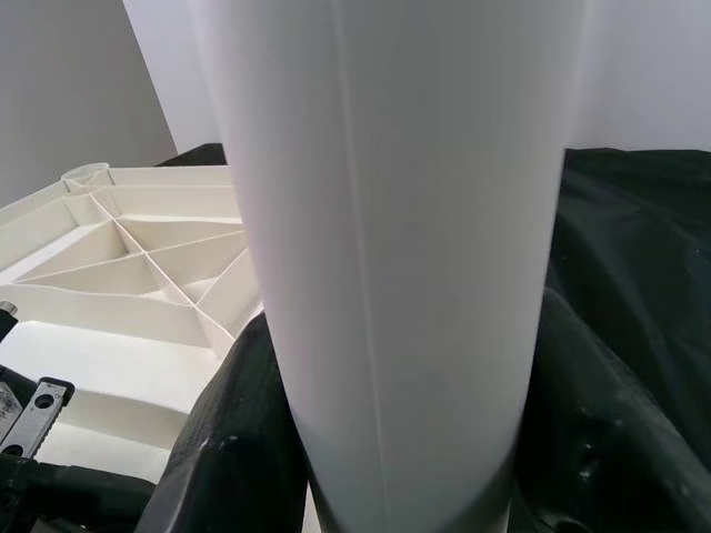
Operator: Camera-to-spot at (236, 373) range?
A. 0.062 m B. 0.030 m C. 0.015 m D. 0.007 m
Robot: A. 0.062 m
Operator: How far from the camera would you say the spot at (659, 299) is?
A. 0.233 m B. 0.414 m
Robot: A. 0.233 m
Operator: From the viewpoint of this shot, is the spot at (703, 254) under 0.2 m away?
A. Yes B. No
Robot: B. No
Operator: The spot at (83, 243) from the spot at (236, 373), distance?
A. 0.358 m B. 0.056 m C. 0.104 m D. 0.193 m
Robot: A. 0.358 m
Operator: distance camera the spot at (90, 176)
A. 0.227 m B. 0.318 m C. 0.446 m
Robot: C. 0.446 m
